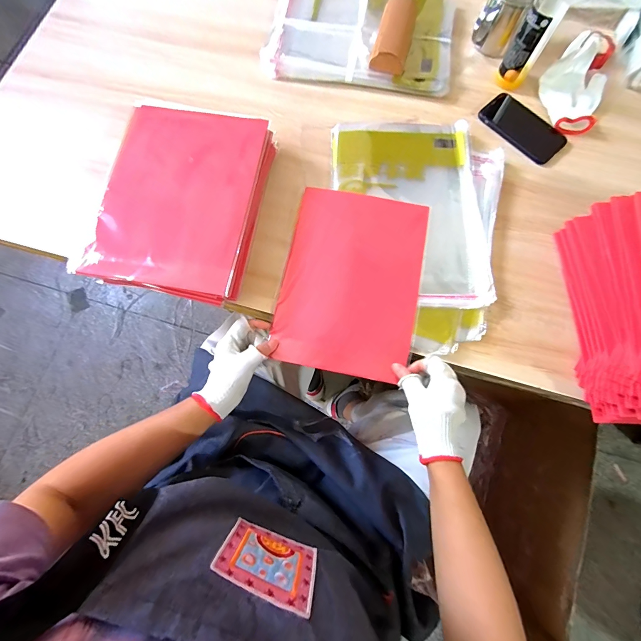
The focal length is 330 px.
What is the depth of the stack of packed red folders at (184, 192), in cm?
51.1
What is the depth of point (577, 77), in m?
0.574
